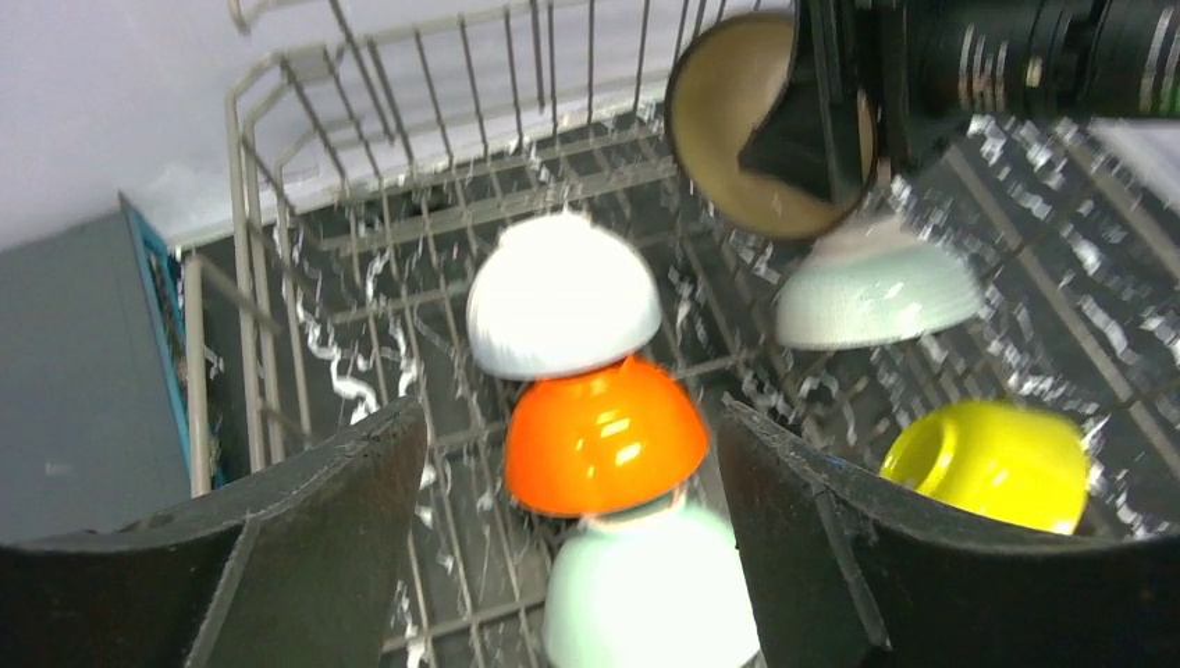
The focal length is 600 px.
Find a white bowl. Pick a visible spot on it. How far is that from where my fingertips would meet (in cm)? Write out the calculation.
Where the fingertips would meet: pixel (569, 411), depth ≈ 14.9 cm
White bowl: pixel (560, 297), depth ≈ 32.1 cm
Ahead = object depth - fingertip depth = 32.1 - 14.9 = 17.2 cm
Right of the fingertips ≈ -0.8 cm
Down from the fingertips ≈ -4.0 cm
Total distance = √(ahead² + right² + down²) = √(17.2² + (-0.8)² + (-4.0)²) = 17.7 cm
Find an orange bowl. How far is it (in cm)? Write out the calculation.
Position in the image: (606, 434)
Edge pixels: (504, 467), (697, 413)
Apparent size = √((697 - 504)² + (467 - 413)²) = 200 px
Real size ≈ 10.8 cm
Depth = focal length · real size / apparent size = 600 · 10.8 / 200 = 32.4 cm
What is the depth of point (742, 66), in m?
0.307
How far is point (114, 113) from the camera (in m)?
0.397
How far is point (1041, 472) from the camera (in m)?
0.280
